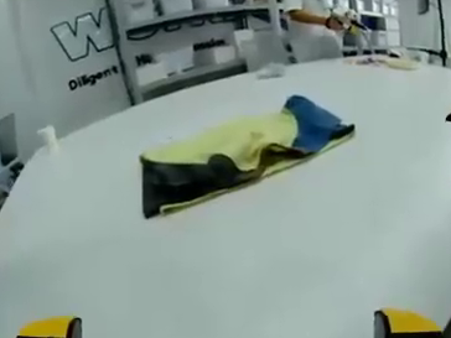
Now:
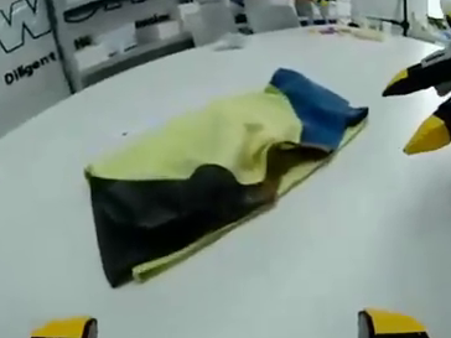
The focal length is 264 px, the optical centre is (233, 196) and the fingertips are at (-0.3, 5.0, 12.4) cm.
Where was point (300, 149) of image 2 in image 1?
[288, 151]
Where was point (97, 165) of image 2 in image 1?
[149, 153]
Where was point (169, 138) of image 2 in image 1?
[200, 139]
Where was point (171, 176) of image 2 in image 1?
[196, 161]
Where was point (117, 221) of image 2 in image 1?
[156, 183]
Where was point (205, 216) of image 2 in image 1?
[209, 183]
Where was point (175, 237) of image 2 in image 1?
[189, 193]
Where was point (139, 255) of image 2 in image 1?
[165, 200]
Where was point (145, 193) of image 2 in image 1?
[178, 169]
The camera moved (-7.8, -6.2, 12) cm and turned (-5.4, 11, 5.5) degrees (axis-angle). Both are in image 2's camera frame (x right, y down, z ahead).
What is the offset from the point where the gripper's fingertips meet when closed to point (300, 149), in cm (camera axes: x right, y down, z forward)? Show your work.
Match in image 1: (288, 151)
Lens distortion: small
With the camera's turn undone = (288, 151) rotated by (5.4, -11, -5.5) degrees = (231, 123)
Parallax in x = 231 − 300 = -69 px
Pixels from centre = 231 − 233 = -2 px
Depth = (focal length × move right − pixels from centre × move ahead) ÷ parallax = (264 × (-7.8) − (-2) × 12) ÷ (-69) = (-2059.2 − (-24)) ÷ (-69) = -2035.2 ÷ (-69) = 29.5 cm
Right of the camera ≈ 7.8 cm
Down from the camera ≈ -5.5 cm
From the fingertips = (right, down, depth) − fingertips = (7.8, -5.5, 29.5) − (-0.3, 5.0, 12.4) = (8.1, -10.5, 17.1) cm
Would closing now pinch that exact spot? no
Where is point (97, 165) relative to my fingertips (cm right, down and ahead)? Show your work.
Match in image 1: (149, 153)
Lens distortion: large, but it mostly cancels out here
With the camera's turn undone = (149, 153) rotated by (5.4, -11, -5.5) degrees = (81, 134)
Parallax in y = 134 − 165 = -31 px
Pixels from centre = 134 − 196 = -62 px
Depth = (focal length × move down − pixels from centre × move ahead) ÷ parallax = (264 × (-6.2) − (-62) × 12) ÷ (-31) = (-1636.8 − (-744)) ÷ (-31) = -892.8 ÷ (-31) = 28.8 cm
Right of the camera ≈ -16.4 cm
Down from the camera ≈ -3.7 cm
From the fingertips = (right, down, depth) − fingertips = (-16.4, -3.7, 28.8) − (-0.3, 5.0, 12.4) = (-16.1, -8.7, 16.4) cm
Would closing now pinch that exact spot? no
